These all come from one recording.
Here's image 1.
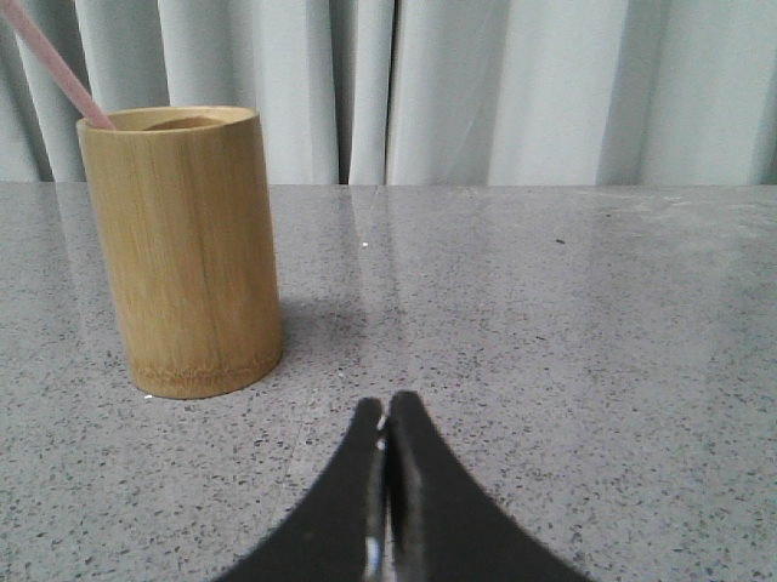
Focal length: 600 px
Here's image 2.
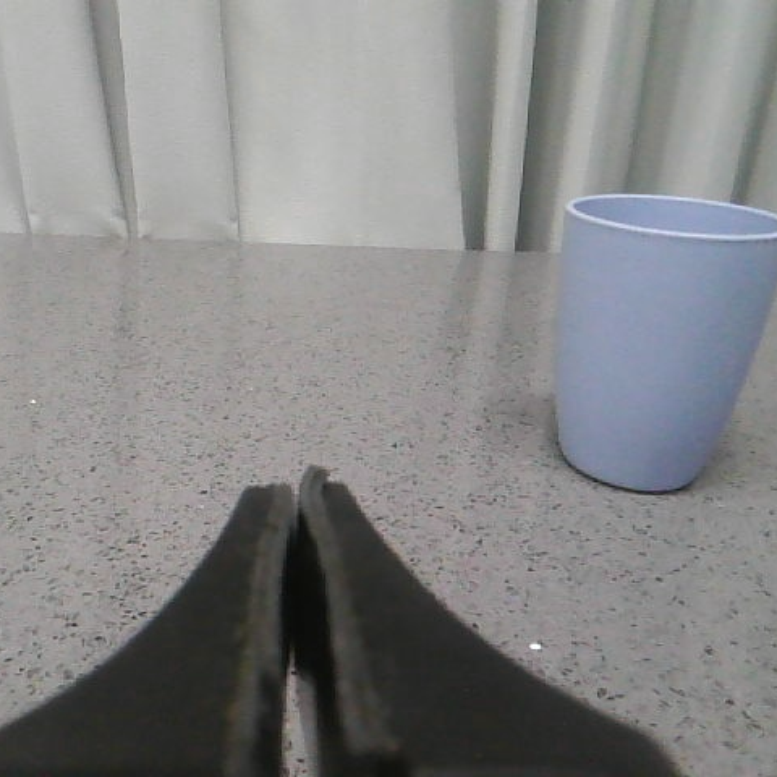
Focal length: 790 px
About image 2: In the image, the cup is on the right.
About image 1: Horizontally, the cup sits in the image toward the left.
